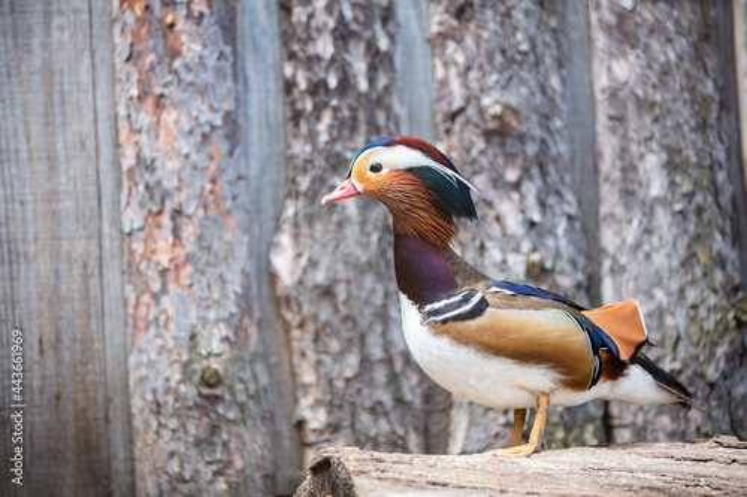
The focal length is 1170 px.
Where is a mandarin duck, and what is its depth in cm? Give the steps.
Pixel: (495, 312)
Endpoints: (348, 172), (695, 405)
Apparent size = √((695 − 348)² + (405 − 172)²) = 418 px
Real size ≈ 34.0 cm
Distance = focal length × real size ÷ apparent size = 1170 × 34.0 ÷ 418 = 95.2 cm
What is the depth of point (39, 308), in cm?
116.7
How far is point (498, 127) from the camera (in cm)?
118.2
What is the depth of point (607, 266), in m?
1.206
